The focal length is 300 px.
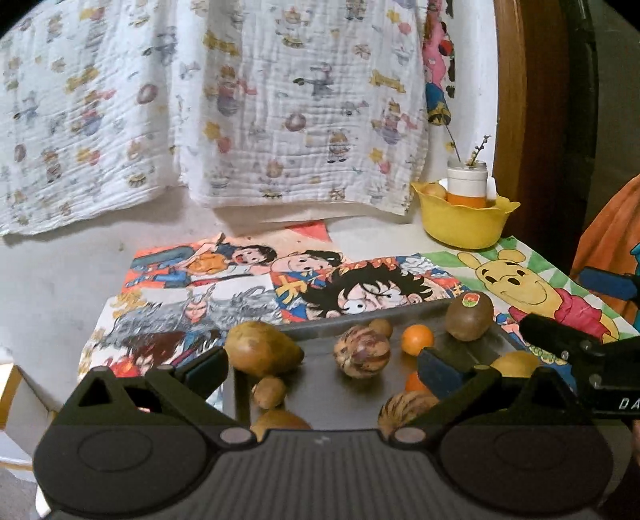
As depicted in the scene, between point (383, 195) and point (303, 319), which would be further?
point (383, 195)

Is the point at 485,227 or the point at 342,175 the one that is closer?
the point at 485,227

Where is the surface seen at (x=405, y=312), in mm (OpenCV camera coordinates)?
(99, 42, 345)

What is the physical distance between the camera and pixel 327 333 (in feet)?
1.06

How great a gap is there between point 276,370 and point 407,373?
0.414 feet

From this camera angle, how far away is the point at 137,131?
369 millimetres

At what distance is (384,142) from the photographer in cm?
50.9

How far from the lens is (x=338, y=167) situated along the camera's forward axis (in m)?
0.52

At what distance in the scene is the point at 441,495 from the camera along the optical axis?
38 mm

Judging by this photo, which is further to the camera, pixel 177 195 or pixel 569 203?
pixel 569 203

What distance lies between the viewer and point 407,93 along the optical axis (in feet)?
1.52

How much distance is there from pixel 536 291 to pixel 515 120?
362 millimetres

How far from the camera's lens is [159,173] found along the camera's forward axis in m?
0.42

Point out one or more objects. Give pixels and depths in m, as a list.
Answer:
- kiwi (469, 316): 0.286 m
- striped round fruit (362, 356): 0.245 m
- tan pear-shaped fruit (262, 354): 0.245 m
- metal tray (320, 400): 0.248 m
- small orange fruit (417, 340): 0.281 m
- yellow bowl (464, 224): 0.475 m

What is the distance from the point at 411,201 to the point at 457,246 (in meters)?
0.15

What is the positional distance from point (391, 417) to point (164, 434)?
168 mm

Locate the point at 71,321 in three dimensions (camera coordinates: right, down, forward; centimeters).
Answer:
(-58.4, 10.4, 49.8)

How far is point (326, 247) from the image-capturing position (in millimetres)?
534
